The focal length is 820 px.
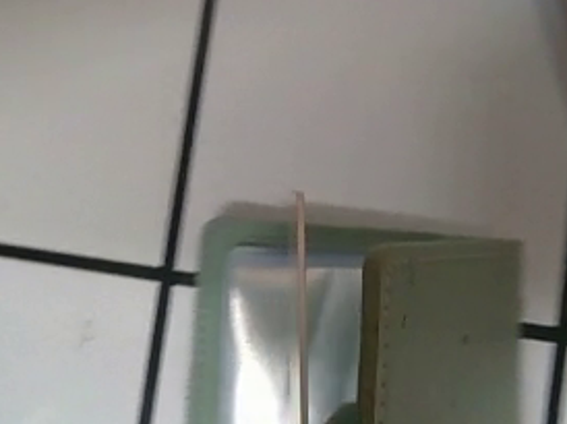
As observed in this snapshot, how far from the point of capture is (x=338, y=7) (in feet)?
0.691

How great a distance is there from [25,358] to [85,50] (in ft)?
0.274

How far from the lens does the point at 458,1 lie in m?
0.206

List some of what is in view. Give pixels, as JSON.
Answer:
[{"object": "open card holder", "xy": [429, 336]}, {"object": "credit card", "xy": [301, 303]}]

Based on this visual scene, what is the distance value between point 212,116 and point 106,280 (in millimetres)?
51

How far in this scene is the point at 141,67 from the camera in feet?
0.712

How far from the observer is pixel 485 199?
20.3 centimetres

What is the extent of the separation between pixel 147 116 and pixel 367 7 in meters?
0.064

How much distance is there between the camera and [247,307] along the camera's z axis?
20.9 cm

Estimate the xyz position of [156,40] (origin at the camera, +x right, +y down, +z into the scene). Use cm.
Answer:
(-3.4, -4.6, 21.7)

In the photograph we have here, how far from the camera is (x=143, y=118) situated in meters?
0.216

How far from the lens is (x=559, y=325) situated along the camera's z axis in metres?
0.199

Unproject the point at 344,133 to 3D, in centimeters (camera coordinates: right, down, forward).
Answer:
(1.6, -2.0, 20.9)

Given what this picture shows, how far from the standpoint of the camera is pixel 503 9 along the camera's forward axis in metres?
0.205
